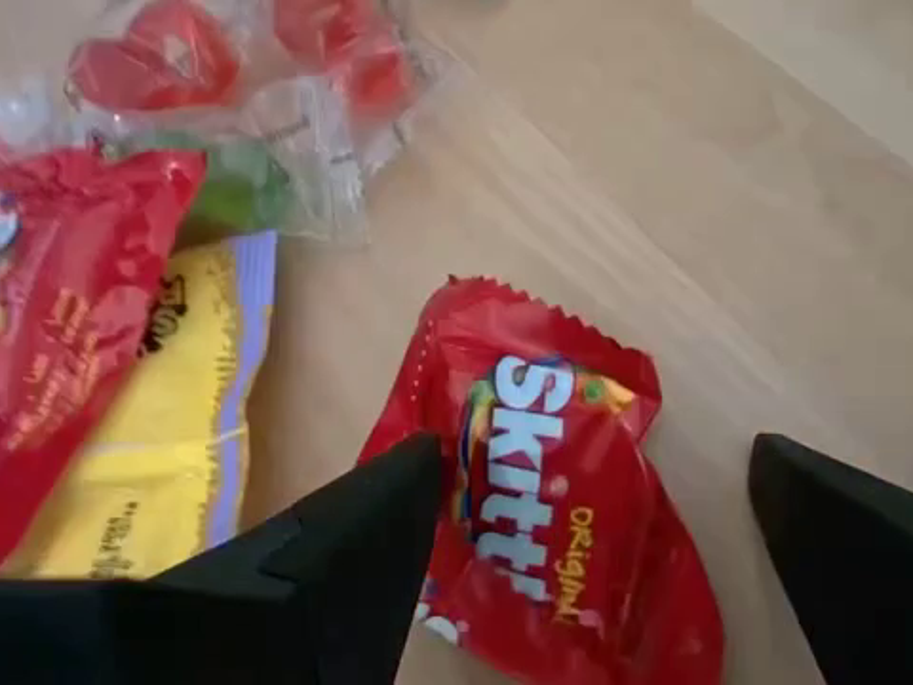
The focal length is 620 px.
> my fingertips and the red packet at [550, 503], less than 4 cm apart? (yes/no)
Yes
